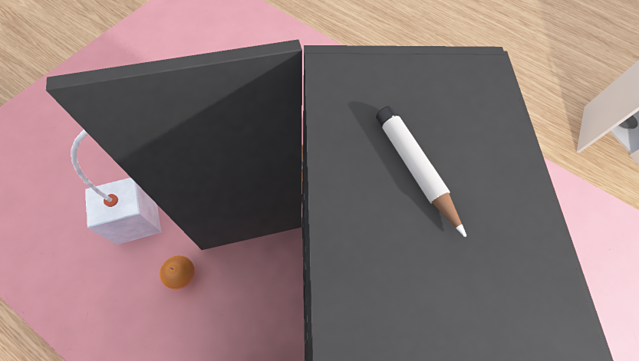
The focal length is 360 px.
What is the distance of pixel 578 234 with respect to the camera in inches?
32.30

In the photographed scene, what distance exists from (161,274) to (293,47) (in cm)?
54.7

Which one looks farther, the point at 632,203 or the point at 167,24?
the point at 632,203

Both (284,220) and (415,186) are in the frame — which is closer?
(415,186)

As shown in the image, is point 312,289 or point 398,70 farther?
point 398,70

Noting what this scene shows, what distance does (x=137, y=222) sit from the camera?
699 millimetres

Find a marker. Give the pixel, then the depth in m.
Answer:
[419, 165], 0.264 m

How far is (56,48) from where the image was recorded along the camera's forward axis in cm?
210.3

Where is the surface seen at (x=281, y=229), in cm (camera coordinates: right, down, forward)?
(-8.0, 10.4, 77.3)

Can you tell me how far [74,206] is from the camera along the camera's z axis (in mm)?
793

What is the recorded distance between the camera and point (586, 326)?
236 mm

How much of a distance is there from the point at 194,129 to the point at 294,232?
44.2 cm

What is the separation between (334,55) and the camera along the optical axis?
32.5cm

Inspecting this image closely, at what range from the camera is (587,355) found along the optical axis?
0.749 feet

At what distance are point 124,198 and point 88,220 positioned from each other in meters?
0.069

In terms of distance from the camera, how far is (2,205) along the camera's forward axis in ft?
2.581

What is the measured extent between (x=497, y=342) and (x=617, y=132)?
2390 mm

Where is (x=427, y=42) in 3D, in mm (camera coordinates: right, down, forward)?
(675, -861, 2262)
